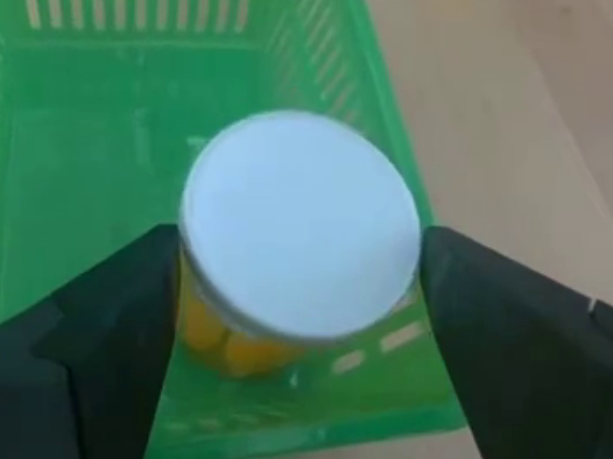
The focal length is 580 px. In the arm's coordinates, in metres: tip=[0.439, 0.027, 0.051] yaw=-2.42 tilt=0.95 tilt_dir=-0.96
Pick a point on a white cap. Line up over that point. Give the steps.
White cap: at (299, 221)
Where the gripper would land: (300, 265)
Offset right in the picture ≈ -0.001 m
Offset up in the picture ≈ 0.005 m
Picture right, in the arm's axes = (cos(yaw), sin(yaw)) = (cos(-2.42), sin(-2.42)) = (-0.751, -0.661)
Picture up, in the arm's axes = (-sin(yaw), cos(yaw)) = (0.661, -0.751)
Move = offset right × picture right + offset up × picture up = -0.001 × (-0.751, -0.661) + 0.005 × (0.661, -0.751) = (0.004, -0.003) m
New position = tip + move = (0.439, 0.027) + (0.004, -0.003) = (0.443, 0.024) m
Distance to move = √(0.004² + (-0.003)²) = 0.005 m
Lined up already (within 0.02 m)? 0.005 < 0.02, so yes
